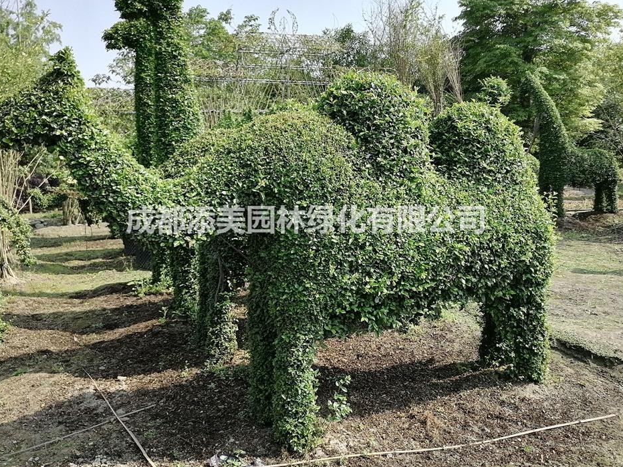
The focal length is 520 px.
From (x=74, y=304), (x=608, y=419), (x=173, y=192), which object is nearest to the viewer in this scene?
(x=173, y=192)

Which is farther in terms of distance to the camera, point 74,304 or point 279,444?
point 74,304

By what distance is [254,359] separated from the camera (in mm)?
5003

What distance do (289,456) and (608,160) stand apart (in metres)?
14.8

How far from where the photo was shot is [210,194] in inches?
171

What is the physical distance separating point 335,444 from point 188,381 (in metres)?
2.26

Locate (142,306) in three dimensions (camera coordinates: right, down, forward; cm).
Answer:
(-314, 135, 964)

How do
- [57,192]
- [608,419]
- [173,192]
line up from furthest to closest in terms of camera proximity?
[57,192], [608,419], [173,192]

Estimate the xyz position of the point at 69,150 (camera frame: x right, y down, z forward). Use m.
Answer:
(-1.89, -0.65, 4.02)

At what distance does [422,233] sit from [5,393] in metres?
5.21

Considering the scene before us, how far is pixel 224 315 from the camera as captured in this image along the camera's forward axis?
6584mm

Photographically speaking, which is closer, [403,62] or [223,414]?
[223,414]

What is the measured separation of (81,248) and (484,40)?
17.8 meters

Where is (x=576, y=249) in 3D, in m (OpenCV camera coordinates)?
(6.60, 0.40, 12.84)

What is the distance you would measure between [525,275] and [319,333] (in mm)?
2438

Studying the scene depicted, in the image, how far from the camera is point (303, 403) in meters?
4.52

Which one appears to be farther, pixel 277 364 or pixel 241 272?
pixel 241 272

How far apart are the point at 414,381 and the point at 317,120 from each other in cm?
327

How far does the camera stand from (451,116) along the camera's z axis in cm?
529

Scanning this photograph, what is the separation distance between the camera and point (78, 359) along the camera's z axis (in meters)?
7.31

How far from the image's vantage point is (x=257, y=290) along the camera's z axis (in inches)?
193

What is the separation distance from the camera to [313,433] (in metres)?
4.79

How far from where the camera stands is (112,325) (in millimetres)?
8797
